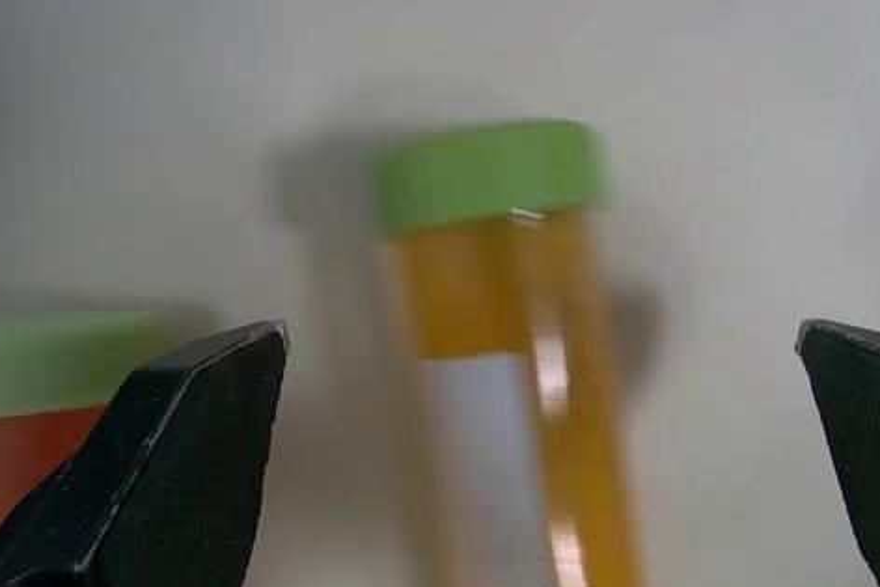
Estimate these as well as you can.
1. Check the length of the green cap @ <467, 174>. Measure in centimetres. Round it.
3 cm
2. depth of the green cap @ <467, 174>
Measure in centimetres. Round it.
10 cm
